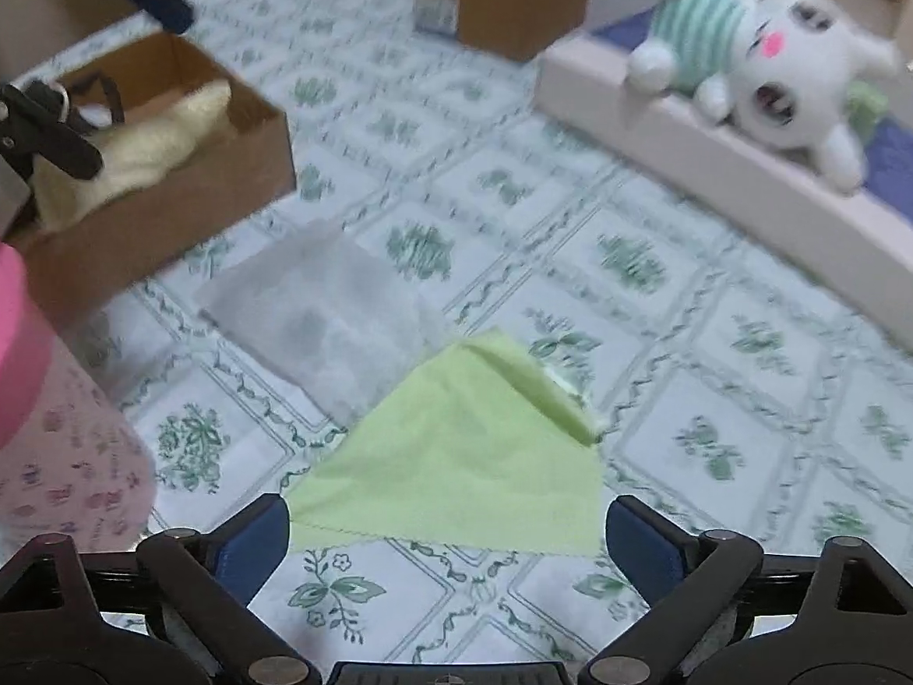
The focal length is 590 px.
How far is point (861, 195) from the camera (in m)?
0.325
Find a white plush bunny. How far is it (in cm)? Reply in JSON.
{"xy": [776, 61], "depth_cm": 29.6}
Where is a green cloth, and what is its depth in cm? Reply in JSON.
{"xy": [477, 452], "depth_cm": 26.8}
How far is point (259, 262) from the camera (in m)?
0.335
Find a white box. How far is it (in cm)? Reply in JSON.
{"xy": [854, 245], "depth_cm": 31.5}
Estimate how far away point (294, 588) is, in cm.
23.5
